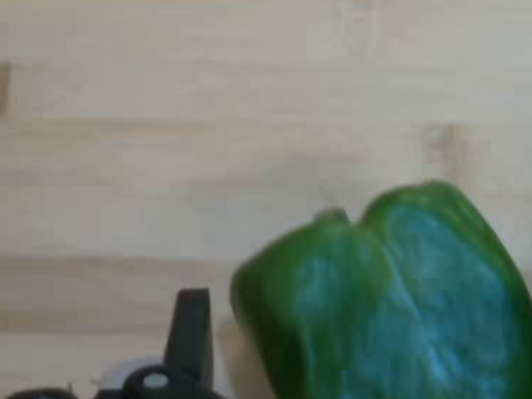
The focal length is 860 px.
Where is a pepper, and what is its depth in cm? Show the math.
Pixel: (392, 325)
Edge pixels: (273, 385), (530, 301)
Apparent size = √((530 − 273)² + (385 − 301)²) = 270 px
Real size ≈ 6.3 cm
Depth = focal length × real size / apparent size = 860 × 6.3 / 270 = 20.1 cm
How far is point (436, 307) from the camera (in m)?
0.197
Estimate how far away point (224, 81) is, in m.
0.300
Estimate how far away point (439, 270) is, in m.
0.201
